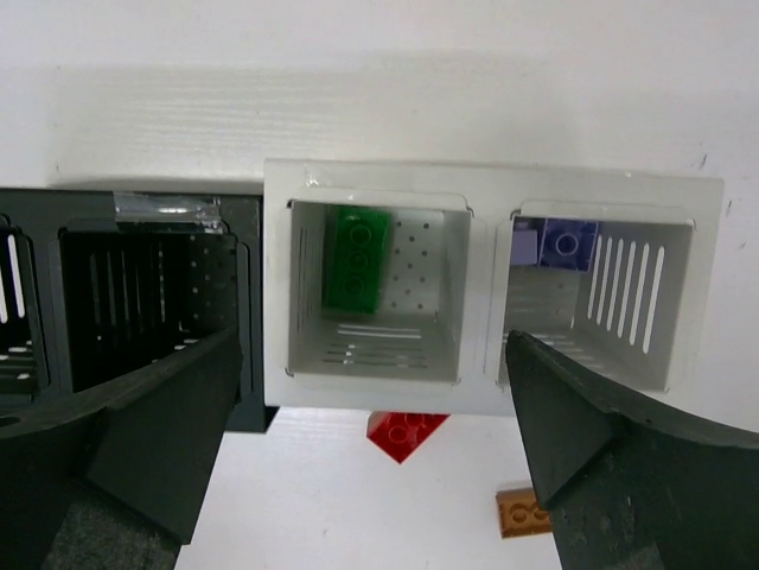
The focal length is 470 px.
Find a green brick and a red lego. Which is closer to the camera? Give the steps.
Green brick: pixel (362, 228), depth: about 28.8 cm
Red lego: pixel (399, 432), depth: about 31.7 cm
Comparison: 28.8 < 31.7
Closer: green brick
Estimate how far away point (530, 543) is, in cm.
36.3
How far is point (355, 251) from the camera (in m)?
0.288
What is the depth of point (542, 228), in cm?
27.3
